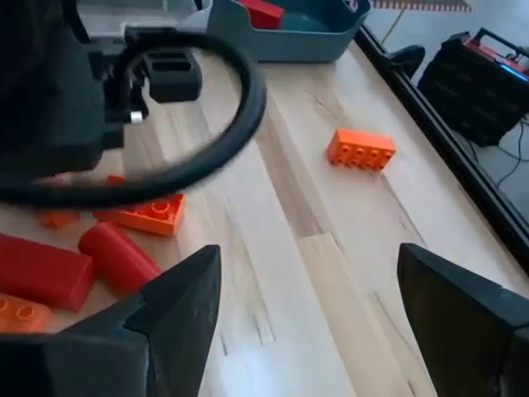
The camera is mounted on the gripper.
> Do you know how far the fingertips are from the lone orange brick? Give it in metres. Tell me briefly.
approx 0.29 m
